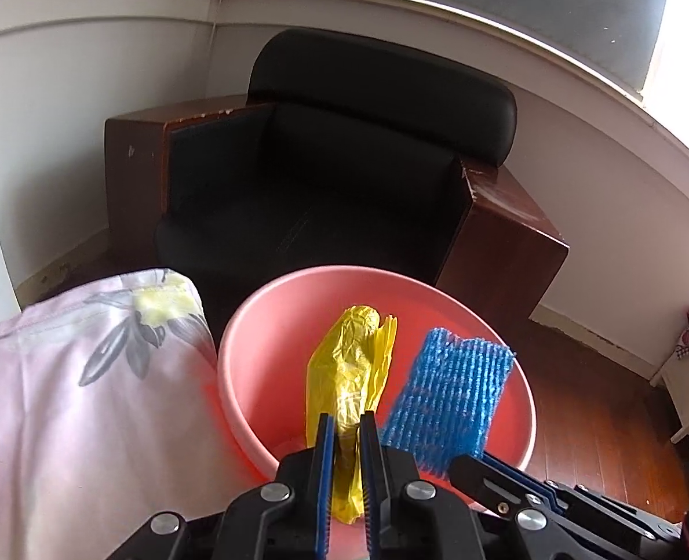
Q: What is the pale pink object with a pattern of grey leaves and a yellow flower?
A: It is a piece of floral fabric.
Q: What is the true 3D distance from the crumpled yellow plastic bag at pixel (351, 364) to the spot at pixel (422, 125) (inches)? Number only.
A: 37.2
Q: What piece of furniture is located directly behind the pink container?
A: A black armchair is directly behind the pink container.
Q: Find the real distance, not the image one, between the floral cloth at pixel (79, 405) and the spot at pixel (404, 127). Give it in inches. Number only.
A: 38.6
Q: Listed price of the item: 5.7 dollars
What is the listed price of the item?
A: 5.7 dollars
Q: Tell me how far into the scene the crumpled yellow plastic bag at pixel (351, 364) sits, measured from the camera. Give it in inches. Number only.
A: 5.6
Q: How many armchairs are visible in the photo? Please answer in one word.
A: One
